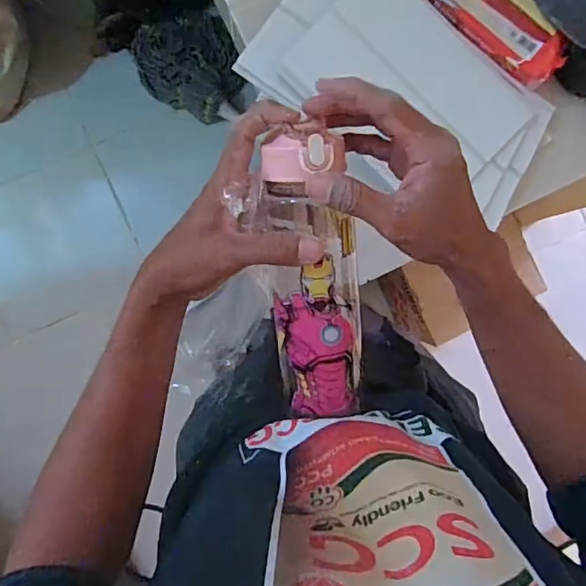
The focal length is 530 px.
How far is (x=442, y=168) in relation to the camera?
0.334 metres

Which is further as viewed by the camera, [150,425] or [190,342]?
[190,342]

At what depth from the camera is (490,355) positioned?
408mm

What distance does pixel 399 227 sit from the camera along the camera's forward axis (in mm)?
338

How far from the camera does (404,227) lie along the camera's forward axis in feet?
1.109

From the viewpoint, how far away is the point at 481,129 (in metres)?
0.655

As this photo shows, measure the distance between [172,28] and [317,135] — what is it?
115.8cm

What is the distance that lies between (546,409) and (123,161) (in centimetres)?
133.3

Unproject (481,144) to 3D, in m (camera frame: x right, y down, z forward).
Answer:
(0.243, -0.192, 0.657)

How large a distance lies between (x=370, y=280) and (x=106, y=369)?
1.248 ft

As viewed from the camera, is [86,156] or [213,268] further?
[86,156]

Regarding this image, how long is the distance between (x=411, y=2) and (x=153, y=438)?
60.1 cm

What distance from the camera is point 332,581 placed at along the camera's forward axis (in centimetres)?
25.9

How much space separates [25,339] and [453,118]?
1.461 m

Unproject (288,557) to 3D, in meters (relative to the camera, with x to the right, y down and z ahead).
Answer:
(-0.002, 0.131, 0.276)

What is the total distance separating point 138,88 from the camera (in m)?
1.379

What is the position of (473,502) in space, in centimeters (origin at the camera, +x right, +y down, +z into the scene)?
(10.6, 12.1, 31.7)

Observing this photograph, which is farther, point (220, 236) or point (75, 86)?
point (75, 86)

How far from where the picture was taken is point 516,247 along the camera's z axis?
1168mm

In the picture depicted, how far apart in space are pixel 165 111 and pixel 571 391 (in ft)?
4.215

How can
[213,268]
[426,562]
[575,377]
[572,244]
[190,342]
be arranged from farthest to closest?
[572,244]
[190,342]
[575,377]
[213,268]
[426,562]

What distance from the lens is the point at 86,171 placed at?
4.828ft

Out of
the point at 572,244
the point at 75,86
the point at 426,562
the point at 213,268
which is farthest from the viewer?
the point at 572,244
